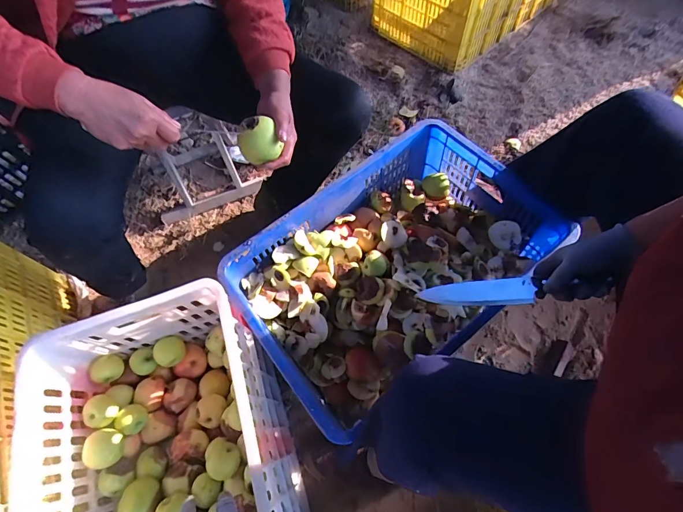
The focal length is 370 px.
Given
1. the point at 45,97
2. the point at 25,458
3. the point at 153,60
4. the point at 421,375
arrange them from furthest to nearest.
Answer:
the point at 153,60, the point at 25,458, the point at 45,97, the point at 421,375

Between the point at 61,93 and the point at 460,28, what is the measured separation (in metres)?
1.075

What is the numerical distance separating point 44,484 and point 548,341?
1.014 m

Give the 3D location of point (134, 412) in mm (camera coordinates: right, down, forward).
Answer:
(-408, 310, 721)

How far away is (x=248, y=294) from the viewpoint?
2.610 ft

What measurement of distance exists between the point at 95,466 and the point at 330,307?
516 millimetres

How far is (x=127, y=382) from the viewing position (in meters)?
0.771

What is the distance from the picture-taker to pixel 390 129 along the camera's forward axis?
3.930 feet

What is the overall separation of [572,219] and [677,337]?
0.497m

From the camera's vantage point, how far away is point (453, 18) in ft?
3.533

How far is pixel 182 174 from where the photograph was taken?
1.168 m

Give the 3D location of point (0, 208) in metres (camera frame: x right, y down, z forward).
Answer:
(-0.982, -0.136, 1.053)

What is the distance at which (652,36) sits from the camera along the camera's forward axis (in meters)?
1.183

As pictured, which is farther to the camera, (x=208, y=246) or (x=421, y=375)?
(x=208, y=246)

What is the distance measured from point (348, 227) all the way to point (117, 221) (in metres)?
0.469

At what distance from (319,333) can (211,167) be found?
0.704 metres

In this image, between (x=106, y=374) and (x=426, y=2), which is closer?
(x=106, y=374)

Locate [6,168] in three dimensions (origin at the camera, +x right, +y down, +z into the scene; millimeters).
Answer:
(-904, -236, 985)

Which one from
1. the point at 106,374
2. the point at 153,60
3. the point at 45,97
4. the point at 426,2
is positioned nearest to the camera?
the point at 45,97

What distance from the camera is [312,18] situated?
150.6 centimetres

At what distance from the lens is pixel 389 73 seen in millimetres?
1295

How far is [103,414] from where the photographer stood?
689mm

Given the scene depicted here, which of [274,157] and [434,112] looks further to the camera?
[434,112]
